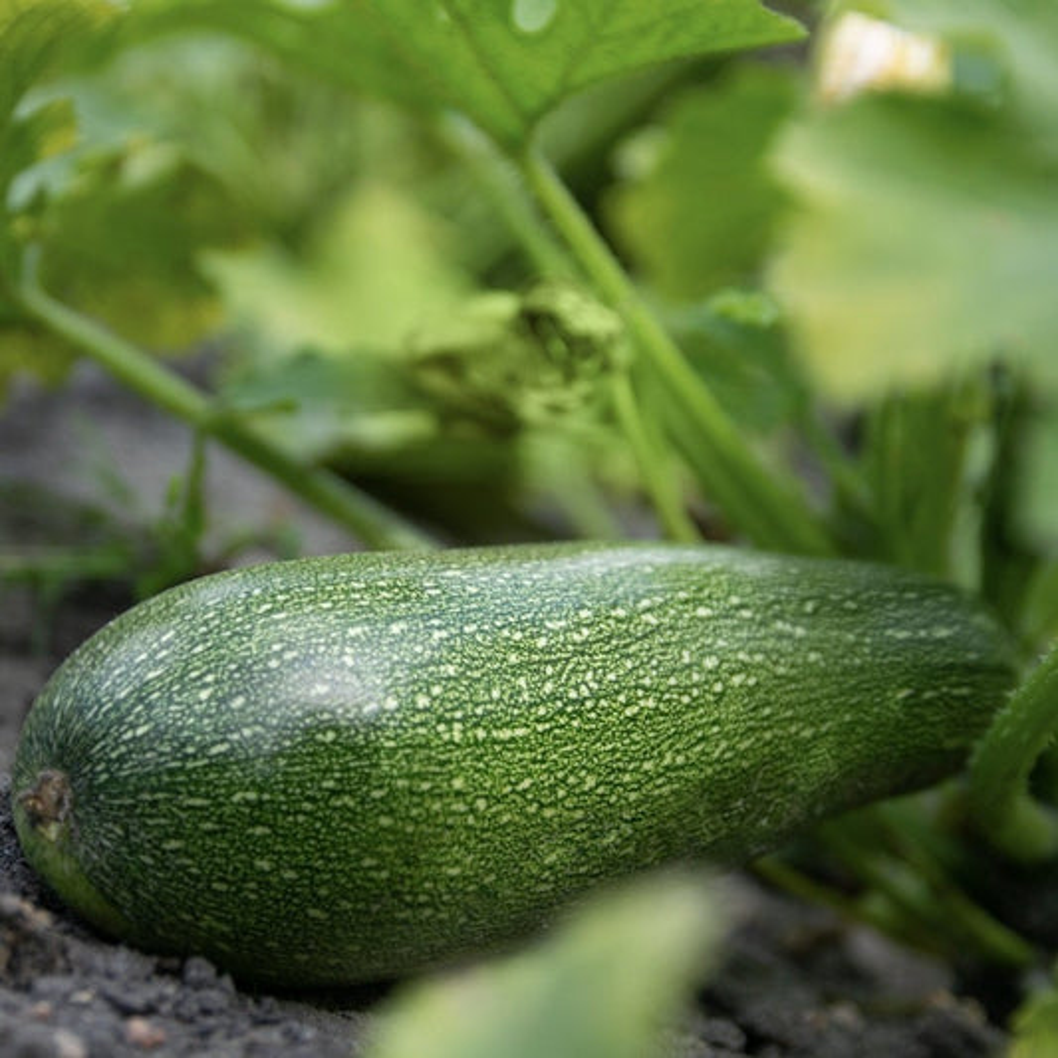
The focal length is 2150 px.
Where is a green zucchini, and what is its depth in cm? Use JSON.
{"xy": [475, 743], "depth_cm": 46.8}
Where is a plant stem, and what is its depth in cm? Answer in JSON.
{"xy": [225, 427], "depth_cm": 60.1}
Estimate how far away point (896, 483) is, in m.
0.59
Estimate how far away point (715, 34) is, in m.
0.51
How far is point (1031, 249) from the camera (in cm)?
45.4
